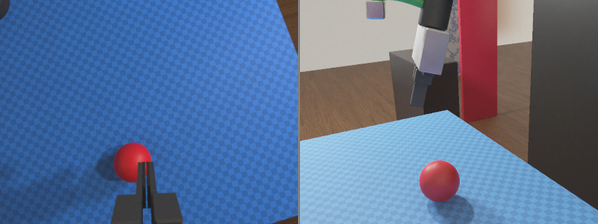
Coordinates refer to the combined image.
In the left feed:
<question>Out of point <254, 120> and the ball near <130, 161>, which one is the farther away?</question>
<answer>Point <254, 120>.</answer>
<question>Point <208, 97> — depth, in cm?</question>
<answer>29.3 centimeters.</answer>
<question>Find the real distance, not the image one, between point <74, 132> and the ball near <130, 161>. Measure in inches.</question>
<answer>5.7 inches.</answer>
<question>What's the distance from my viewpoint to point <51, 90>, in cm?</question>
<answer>29.6 centimeters.</answer>
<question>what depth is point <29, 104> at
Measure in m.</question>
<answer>0.294 meters.</answer>
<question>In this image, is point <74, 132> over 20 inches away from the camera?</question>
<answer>No.</answer>
